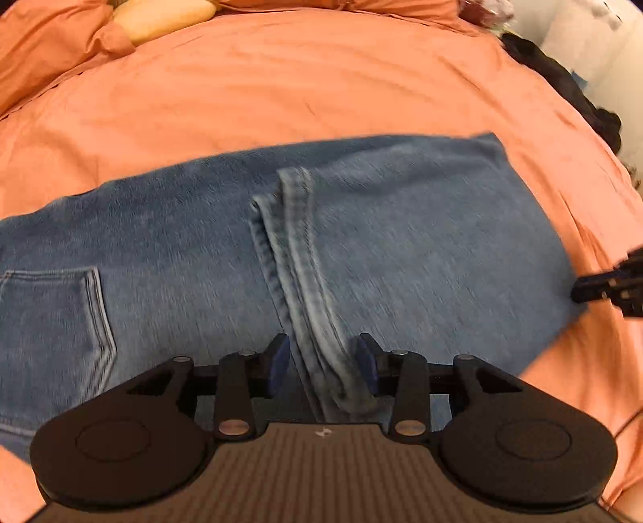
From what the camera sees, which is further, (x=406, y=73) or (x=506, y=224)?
(x=406, y=73)

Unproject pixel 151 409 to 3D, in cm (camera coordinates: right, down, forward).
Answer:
(-4.3, 3.5, 6.0)

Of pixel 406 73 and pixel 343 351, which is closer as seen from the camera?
pixel 343 351

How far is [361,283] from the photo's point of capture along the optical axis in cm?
18.2

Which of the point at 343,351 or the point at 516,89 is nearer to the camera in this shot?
the point at 343,351

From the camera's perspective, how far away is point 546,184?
0.272 m

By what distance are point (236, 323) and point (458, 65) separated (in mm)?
500

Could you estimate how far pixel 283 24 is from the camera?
0.377 m

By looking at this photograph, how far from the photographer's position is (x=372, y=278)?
185mm

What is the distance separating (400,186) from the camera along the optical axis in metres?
0.216

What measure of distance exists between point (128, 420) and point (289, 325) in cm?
11.9

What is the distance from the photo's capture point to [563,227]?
0.249 metres

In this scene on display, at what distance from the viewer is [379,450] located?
5.4 centimetres

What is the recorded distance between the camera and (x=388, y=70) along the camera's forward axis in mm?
327

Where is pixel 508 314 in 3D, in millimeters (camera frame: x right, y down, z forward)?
(138, 34, 190)

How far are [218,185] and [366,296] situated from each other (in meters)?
0.131

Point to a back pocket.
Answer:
[56,314]

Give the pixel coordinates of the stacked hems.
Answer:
[297, 250]

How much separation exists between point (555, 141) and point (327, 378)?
0.478 metres
